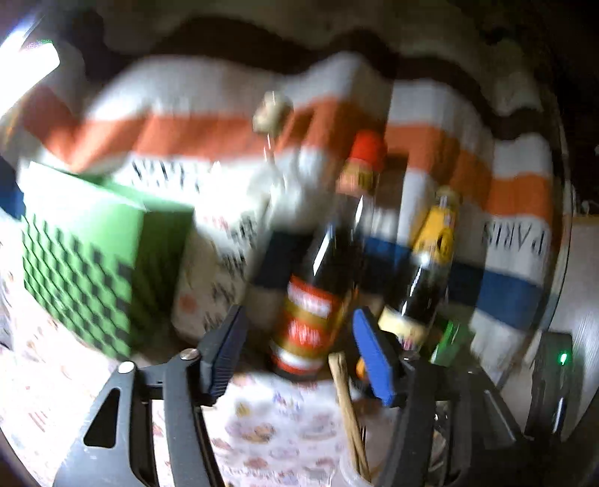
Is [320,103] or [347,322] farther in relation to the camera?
[347,322]

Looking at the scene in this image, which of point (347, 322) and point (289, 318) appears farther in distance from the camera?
point (347, 322)

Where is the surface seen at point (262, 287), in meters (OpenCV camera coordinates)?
(-0.034, 0.037, 0.222)

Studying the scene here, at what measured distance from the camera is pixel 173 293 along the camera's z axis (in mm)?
191

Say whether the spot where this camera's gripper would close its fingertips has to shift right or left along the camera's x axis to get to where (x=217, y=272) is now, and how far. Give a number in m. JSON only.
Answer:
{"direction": "left", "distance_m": 0.065}

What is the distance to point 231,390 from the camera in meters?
0.166

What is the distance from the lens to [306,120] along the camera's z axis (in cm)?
20.3

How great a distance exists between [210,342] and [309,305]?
121mm

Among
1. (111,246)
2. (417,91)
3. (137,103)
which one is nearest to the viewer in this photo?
(111,246)

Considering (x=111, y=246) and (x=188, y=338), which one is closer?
(x=111, y=246)

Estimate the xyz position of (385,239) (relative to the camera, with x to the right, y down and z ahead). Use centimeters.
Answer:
(9.1, -1.0, 22.9)

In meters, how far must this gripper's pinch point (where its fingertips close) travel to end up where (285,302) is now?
0.081

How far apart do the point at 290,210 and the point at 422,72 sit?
24.9cm

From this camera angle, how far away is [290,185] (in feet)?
0.676

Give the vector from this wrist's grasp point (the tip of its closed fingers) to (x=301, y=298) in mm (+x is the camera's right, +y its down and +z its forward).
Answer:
(3, 7, 65)

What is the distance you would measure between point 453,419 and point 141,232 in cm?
18.0

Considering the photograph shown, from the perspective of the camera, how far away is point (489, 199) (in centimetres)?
24.4

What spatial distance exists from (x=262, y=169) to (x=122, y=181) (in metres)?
0.196

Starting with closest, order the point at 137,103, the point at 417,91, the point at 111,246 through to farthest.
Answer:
the point at 111,246 → the point at 137,103 → the point at 417,91

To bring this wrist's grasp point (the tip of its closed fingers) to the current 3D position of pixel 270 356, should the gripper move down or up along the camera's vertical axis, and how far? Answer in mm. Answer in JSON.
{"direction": "down", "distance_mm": 70}

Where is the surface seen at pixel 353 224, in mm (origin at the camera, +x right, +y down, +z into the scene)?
(48, -22, 199)

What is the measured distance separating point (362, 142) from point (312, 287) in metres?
0.141

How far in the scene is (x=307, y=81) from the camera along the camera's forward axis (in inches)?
8.51

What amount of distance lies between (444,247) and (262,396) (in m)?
0.220

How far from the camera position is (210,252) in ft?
0.575

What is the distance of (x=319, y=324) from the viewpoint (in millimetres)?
193

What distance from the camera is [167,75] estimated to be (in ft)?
0.511
